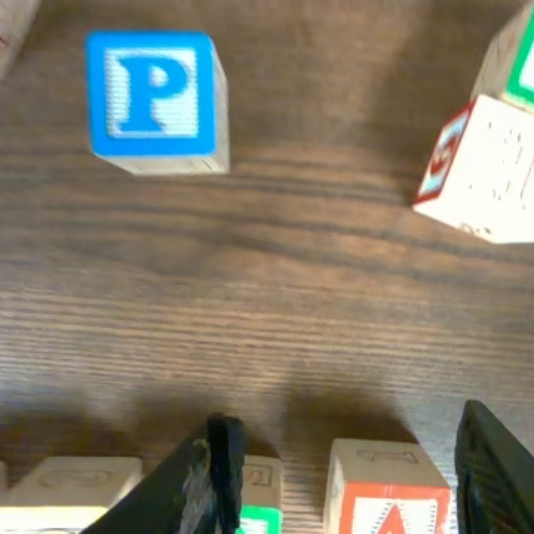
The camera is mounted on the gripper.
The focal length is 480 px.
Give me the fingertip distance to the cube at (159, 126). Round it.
9 centimeters
